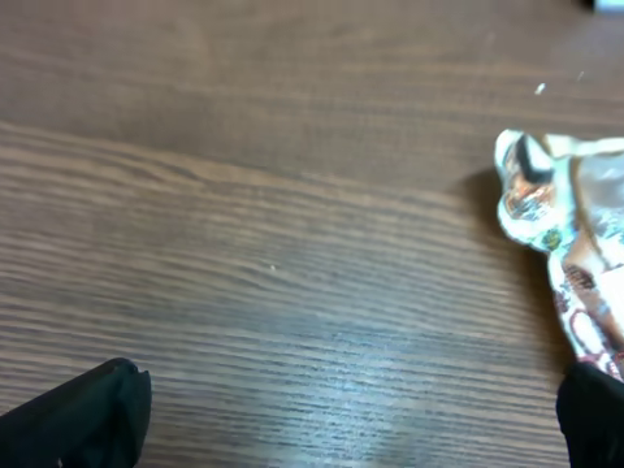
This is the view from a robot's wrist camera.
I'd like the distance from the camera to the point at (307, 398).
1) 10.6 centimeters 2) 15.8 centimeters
2
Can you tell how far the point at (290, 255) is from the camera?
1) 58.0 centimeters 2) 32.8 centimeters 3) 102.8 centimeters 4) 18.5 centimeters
4
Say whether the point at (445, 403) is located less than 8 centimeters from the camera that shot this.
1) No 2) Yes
1
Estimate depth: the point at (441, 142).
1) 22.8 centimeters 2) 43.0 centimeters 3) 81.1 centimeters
1
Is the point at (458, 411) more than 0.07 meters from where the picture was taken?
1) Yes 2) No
1
